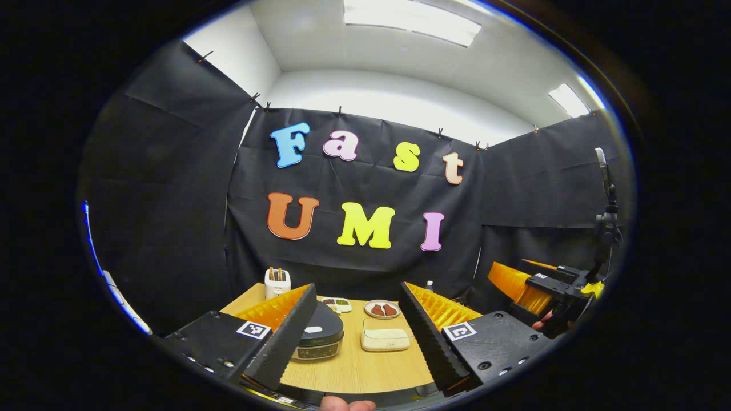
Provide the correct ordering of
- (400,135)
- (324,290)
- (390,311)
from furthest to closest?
(400,135) > (324,290) > (390,311)

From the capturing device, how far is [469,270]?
1.035 m

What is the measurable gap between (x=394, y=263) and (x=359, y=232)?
1.064ft

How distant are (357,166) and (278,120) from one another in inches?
28.99

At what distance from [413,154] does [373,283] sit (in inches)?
41.49

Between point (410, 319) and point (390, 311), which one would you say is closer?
point (410, 319)

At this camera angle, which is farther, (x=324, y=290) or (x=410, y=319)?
(x=324, y=290)

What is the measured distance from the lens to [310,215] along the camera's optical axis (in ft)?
3.672

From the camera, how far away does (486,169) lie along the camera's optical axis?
3.804 ft

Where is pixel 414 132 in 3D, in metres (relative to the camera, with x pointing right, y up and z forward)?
(0.389, 0.665, 1.272)

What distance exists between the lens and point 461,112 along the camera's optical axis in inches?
64.67

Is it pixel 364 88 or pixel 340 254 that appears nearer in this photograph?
pixel 340 254

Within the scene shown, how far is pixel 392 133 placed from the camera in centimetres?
125.9

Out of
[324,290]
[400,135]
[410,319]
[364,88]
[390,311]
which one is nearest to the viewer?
[410,319]

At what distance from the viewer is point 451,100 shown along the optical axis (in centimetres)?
170.2

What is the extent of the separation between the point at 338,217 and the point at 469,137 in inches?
51.89

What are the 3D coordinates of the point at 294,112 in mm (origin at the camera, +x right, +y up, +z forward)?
(-536, 822, 1137)

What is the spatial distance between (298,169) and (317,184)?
0.573ft

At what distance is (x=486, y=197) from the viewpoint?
1.115 m

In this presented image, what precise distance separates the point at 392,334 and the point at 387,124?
148.6 centimetres

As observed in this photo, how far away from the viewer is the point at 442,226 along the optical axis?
43.98 inches

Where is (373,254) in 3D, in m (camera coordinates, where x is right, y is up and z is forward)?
(0.053, -0.345, 1.142)

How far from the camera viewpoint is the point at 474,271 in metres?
1.038
